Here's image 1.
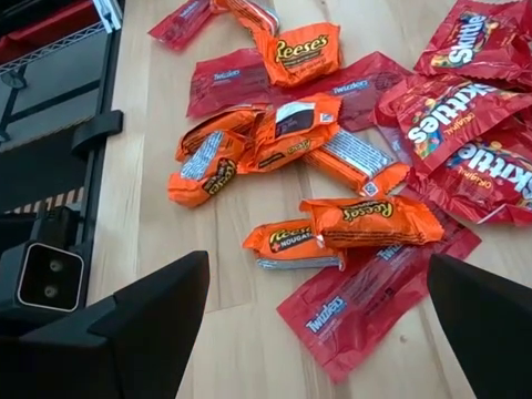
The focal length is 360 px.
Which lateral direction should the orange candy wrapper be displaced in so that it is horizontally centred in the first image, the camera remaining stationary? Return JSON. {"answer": "left"}
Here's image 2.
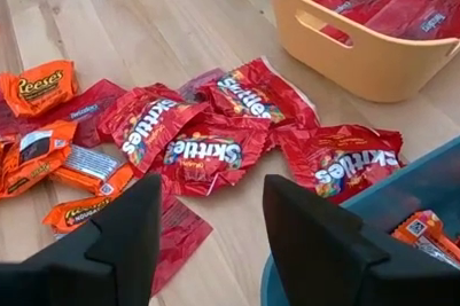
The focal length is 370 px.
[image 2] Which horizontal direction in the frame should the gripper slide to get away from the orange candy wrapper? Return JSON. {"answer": "right"}
